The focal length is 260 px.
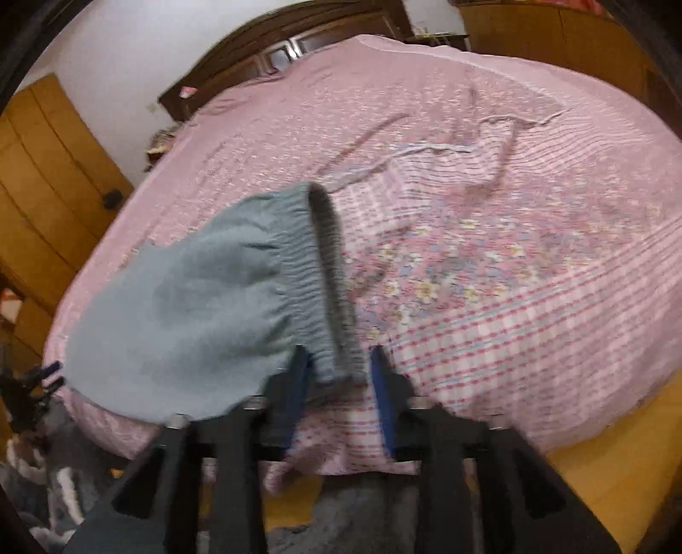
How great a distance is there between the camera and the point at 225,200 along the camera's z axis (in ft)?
1.080

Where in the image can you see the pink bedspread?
(490, 213)

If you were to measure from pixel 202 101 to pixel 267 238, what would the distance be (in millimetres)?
2617

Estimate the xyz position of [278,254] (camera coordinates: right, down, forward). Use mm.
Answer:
(-43, -23, 168)

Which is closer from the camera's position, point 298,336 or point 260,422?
point 260,422

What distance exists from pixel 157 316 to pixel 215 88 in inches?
99.98

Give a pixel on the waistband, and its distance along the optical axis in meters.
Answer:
(316,273), 0.158 meters

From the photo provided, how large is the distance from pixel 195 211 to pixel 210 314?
261mm

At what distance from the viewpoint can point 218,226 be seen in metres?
0.193

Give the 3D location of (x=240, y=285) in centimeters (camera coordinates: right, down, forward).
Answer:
(-7.4, -0.3, 18.0)

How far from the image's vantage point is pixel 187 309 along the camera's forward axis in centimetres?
18.9

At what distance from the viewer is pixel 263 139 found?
1.402 feet

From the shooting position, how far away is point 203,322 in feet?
0.581

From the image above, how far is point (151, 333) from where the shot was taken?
193mm

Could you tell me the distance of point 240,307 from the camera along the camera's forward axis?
0.562 ft

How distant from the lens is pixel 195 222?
329 millimetres

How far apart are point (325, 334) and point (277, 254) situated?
0.202 feet

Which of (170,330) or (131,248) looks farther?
(131,248)
